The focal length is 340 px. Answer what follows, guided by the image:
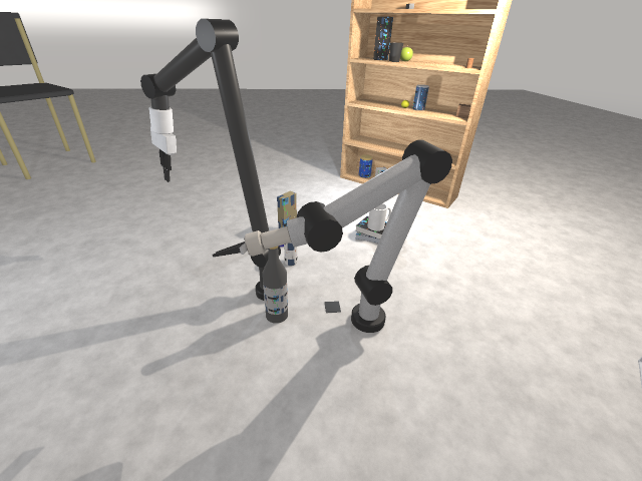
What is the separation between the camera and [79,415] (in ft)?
2.762

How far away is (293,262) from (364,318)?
41.3cm

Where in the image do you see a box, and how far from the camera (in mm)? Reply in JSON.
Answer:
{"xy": [286, 207], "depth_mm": 1498}

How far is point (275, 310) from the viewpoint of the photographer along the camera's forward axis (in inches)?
42.75

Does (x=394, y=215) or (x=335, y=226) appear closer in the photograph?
(x=335, y=226)

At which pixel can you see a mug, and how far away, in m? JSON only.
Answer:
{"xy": [378, 217], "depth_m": 1.503}

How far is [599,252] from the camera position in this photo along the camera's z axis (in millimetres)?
1541

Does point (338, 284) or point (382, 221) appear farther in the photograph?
point (382, 221)

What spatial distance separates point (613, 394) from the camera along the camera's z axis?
93.4 cm

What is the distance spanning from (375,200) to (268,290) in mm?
454

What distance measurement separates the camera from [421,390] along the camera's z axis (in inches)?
36.52

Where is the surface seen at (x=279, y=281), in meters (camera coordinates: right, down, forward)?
(-0.127, 0.124, 1.026)

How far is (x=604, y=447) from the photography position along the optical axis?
0.813m

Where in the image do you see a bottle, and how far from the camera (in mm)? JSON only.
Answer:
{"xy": [275, 288], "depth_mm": 1036}

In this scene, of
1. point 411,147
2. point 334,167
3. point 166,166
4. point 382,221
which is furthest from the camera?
point 334,167

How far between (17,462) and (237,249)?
0.681 metres

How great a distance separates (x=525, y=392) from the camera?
932 millimetres

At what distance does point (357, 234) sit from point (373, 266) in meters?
0.570

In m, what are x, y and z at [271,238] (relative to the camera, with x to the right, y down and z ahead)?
(-0.117, -0.004, 0.786)

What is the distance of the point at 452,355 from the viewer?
1030mm
